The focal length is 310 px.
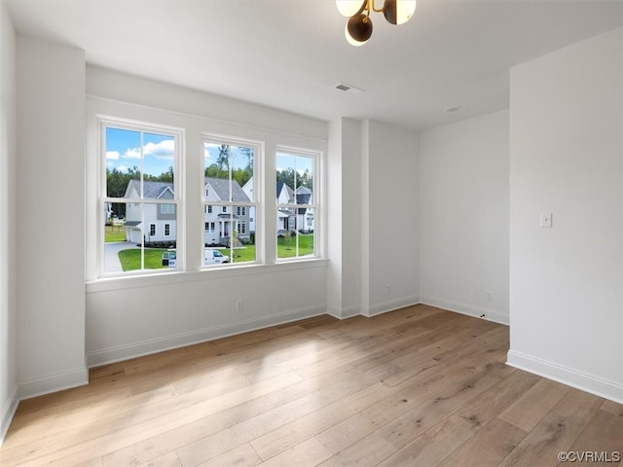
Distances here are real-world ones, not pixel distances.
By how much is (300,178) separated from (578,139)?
9.64 ft

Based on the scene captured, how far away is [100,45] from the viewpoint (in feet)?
8.13

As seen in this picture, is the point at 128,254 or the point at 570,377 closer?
the point at 570,377

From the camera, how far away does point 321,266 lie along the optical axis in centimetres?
441

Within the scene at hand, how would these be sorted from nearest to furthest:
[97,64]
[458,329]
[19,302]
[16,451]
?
[16,451] < [19,302] < [97,64] < [458,329]

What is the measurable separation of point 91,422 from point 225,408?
87cm

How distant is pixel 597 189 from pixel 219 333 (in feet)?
12.3

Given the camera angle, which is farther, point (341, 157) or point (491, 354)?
point (341, 157)

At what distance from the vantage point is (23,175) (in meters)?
2.32

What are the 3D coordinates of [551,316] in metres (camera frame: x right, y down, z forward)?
(2.04, 0.71, 2.65)

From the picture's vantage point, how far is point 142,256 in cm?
320

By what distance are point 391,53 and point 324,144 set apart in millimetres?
1883

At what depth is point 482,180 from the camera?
4227mm

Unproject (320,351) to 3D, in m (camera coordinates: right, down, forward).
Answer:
(0.10, 1.22, 3.20)

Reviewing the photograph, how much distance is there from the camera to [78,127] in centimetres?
252

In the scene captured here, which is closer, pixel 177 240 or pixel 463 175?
pixel 177 240

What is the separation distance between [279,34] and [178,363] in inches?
117

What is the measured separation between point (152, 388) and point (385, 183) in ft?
12.1

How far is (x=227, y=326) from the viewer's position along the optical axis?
11.8 feet

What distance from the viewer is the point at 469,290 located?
14.4 feet

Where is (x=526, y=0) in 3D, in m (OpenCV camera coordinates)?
(1.35, -1.47, 1.96)

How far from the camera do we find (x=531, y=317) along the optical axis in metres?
2.77

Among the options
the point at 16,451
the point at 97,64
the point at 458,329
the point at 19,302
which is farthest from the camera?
the point at 458,329
